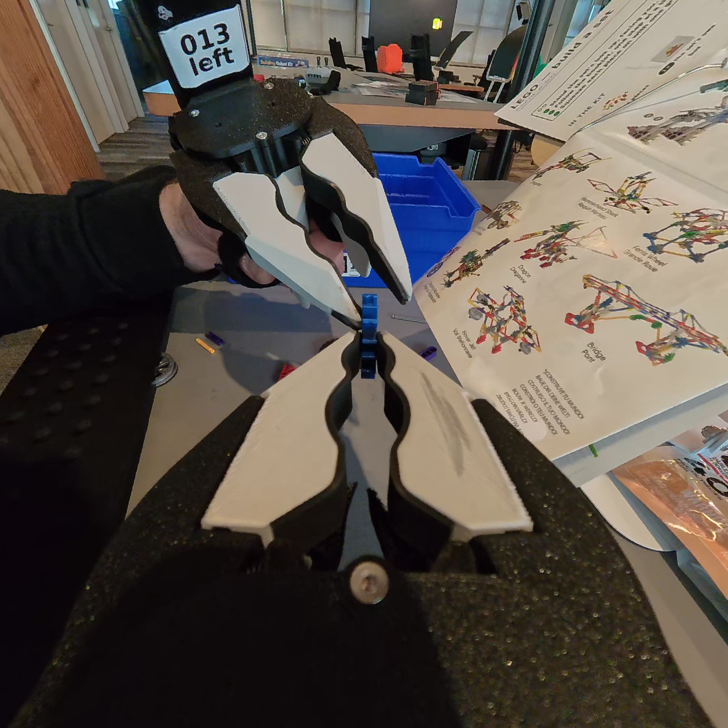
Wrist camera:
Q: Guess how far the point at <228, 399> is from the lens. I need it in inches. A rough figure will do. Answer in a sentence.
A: The z-distance from the camera to the point at <228, 399> is 11 inches.
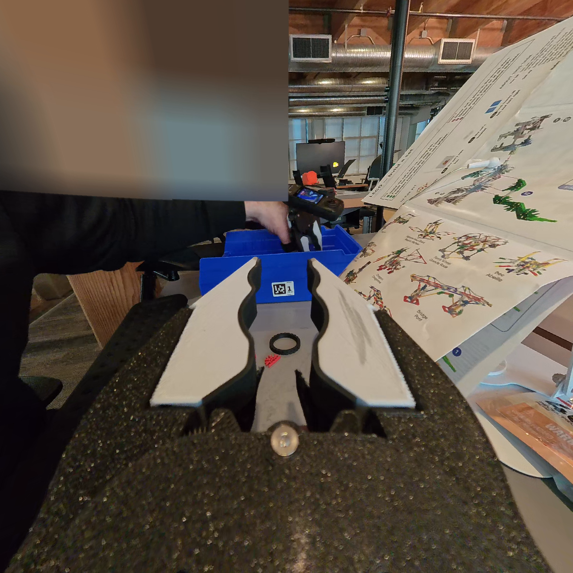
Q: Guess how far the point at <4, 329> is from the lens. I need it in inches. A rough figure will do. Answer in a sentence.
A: The z-distance from the camera to the point at <4, 329> is 9 inches.
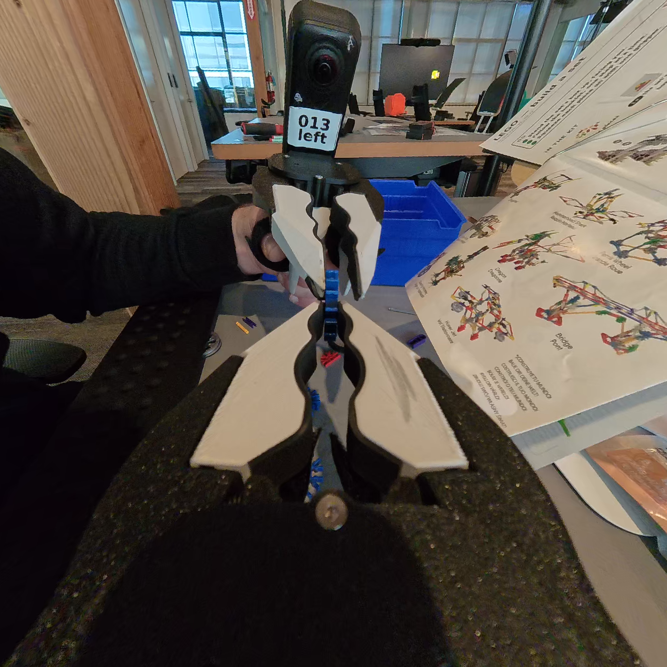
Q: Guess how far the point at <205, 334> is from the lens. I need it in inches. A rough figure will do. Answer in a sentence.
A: The z-distance from the camera to the point at <205, 334> is 12 inches.
